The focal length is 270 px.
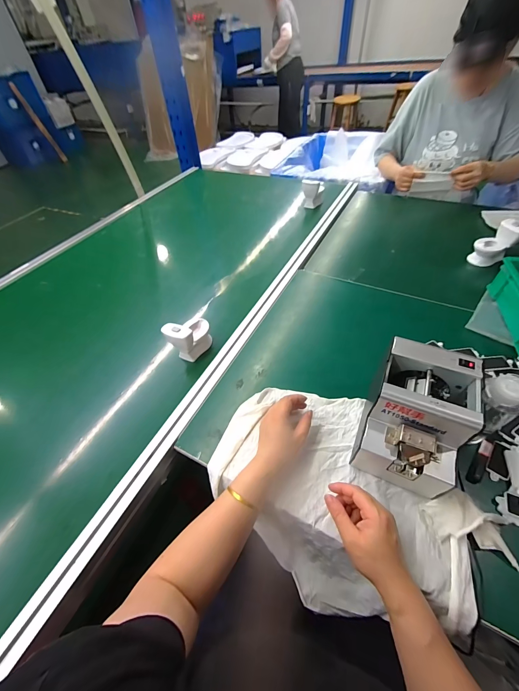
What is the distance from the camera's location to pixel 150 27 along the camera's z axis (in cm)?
137.1

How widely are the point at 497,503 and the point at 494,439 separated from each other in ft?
0.367

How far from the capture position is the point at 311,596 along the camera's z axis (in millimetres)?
456

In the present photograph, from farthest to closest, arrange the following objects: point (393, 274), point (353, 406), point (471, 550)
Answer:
point (393, 274) → point (353, 406) → point (471, 550)

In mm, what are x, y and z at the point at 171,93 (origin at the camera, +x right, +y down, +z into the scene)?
(-469, -1331, 1514)

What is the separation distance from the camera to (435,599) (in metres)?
0.346

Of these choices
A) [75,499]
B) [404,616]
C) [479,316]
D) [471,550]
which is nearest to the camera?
[404,616]

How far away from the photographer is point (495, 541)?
37.1 centimetres

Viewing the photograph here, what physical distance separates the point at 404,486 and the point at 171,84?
205.2 cm

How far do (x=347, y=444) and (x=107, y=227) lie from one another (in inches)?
45.26

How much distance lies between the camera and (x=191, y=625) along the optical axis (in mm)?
303

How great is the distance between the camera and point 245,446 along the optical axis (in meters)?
0.487

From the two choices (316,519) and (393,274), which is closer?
(316,519)

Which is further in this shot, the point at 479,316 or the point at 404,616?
the point at 479,316

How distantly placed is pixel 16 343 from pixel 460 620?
4.124ft

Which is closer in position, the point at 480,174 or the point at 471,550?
the point at 471,550

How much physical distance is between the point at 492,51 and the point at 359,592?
1422mm

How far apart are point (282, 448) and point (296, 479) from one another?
6.7 cm

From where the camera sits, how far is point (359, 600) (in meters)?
0.423

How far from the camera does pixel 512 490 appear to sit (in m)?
0.417

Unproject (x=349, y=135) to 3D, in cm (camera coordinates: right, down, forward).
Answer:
(46.0, -106.7, 147.3)

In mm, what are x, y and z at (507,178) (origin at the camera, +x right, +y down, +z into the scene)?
(868, -580, 1017)

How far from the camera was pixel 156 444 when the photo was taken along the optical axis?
49.8cm
